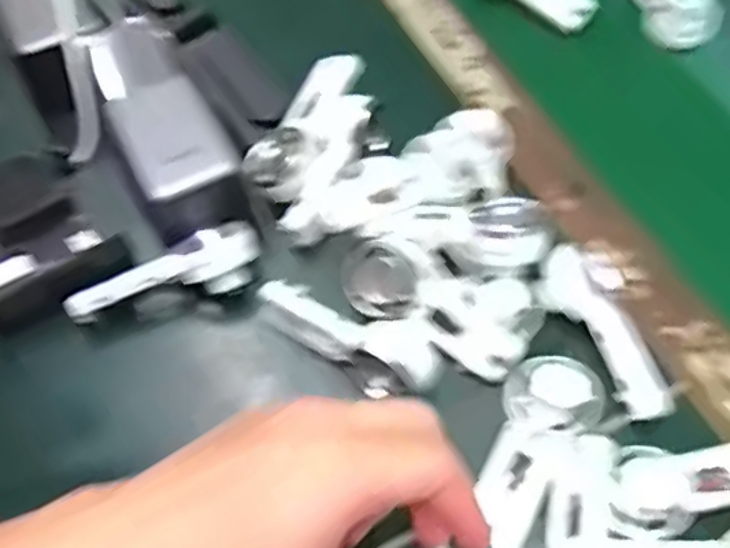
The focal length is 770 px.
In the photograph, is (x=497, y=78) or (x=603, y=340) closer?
(x=603, y=340)

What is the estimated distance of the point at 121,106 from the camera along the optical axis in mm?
415

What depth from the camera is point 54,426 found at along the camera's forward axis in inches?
16.11

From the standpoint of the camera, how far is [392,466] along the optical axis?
0.856 feet

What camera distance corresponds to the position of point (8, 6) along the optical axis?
518 mm

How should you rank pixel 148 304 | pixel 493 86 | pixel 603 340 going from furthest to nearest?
pixel 493 86 > pixel 148 304 > pixel 603 340

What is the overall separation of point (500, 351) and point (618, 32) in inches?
10.43

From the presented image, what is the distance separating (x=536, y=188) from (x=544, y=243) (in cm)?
8.0

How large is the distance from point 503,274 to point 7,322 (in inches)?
9.94

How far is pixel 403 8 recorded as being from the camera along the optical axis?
524 millimetres

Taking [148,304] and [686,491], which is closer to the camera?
[686,491]

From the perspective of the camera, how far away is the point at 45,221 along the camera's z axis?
1.282 ft

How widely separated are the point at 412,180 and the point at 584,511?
0.180 meters

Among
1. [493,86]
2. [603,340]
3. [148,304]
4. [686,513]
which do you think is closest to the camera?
[686,513]

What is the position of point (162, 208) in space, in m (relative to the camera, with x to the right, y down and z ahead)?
(-0.100, -0.033, 0.384)

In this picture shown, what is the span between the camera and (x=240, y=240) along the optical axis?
38.7cm

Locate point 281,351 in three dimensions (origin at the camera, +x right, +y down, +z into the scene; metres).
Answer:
(-0.042, 0.039, 0.393)

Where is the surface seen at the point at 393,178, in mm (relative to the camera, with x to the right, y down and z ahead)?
(15, -50, 399)

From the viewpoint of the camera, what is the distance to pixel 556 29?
512 mm

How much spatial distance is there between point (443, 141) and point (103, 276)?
0.620 feet

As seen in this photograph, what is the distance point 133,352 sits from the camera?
407 millimetres

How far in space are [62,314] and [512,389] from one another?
0.231m

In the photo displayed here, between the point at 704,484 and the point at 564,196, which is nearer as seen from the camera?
the point at 704,484
